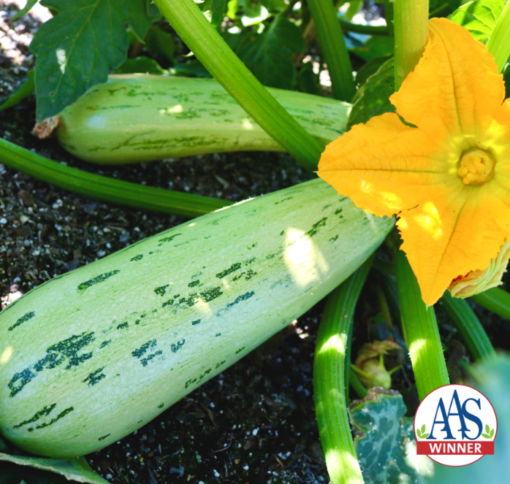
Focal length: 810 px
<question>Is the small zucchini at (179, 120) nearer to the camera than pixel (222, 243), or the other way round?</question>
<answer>pixel (222, 243)</answer>
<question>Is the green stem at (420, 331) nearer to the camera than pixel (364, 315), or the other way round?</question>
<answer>green stem at (420, 331)</answer>
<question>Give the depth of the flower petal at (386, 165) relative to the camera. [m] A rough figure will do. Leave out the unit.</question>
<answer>0.41</answer>
